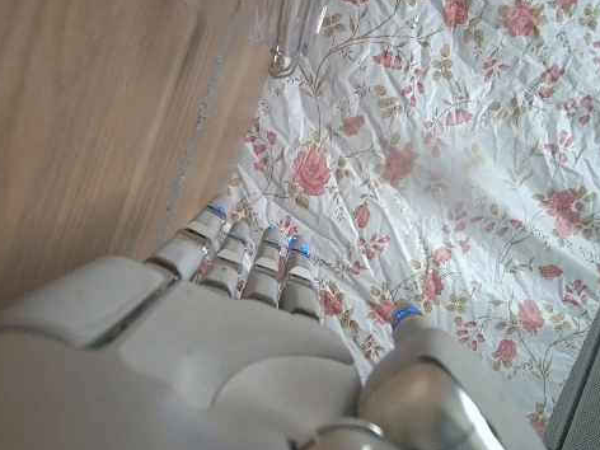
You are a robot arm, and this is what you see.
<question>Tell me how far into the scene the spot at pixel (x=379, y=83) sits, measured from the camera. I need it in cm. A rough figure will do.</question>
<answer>55 centimetres</answer>
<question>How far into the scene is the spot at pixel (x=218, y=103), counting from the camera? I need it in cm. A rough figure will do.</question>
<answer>32 centimetres</answer>
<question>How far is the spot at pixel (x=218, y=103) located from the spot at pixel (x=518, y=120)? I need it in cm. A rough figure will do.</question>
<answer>59 centimetres</answer>
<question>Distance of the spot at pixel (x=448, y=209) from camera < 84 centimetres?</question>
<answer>Yes</answer>
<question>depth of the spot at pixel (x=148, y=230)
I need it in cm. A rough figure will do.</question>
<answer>25 centimetres</answer>
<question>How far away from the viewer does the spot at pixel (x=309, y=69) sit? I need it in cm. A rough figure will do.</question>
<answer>55 centimetres</answer>
